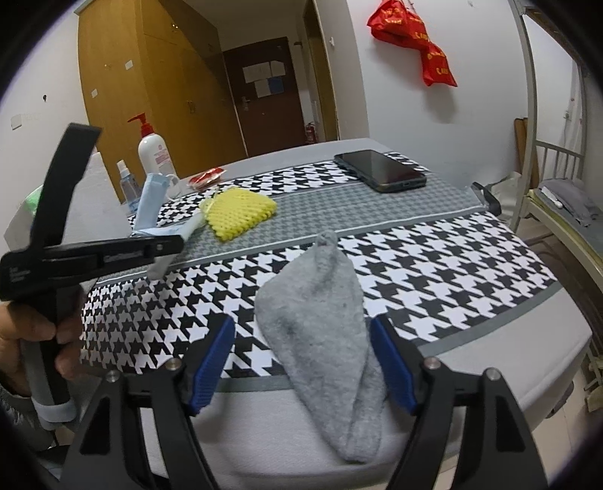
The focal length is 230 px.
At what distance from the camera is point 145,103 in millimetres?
963

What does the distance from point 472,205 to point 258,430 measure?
0.28m

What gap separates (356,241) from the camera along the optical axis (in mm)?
194

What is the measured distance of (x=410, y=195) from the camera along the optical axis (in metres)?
0.24

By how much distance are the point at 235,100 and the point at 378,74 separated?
2.97m

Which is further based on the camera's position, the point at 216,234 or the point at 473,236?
the point at 216,234

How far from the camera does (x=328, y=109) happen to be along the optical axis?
230.4cm

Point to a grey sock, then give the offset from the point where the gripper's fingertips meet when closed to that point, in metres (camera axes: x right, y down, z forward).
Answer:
(320, 313), offset (0.009, -0.006, -0.006)

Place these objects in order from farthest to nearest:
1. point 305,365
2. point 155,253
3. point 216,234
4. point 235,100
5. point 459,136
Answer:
point 235,100, point 459,136, point 216,234, point 155,253, point 305,365

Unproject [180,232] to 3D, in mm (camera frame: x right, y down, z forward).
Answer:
(-136, -27, 232)

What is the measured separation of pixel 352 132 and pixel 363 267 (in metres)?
1.61

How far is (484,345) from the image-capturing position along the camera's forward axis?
0.10m

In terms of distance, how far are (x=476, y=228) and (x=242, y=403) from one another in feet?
0.79

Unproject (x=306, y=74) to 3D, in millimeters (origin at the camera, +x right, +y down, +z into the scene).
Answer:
(65, -2824, 2773)

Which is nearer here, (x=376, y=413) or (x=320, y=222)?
(x=376, y=413)

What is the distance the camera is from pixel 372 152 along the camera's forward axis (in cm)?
35.8

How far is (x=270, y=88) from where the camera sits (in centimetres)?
293.2

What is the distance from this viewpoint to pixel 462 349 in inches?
3.94
